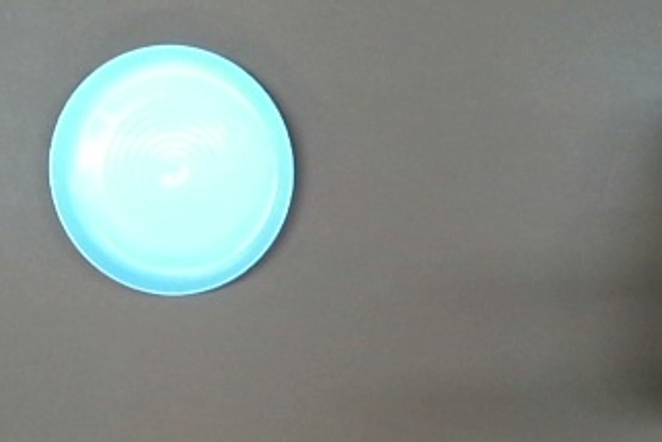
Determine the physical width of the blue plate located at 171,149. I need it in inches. 7.3 inches.
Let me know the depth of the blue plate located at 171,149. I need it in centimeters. 60.8 centimeters.
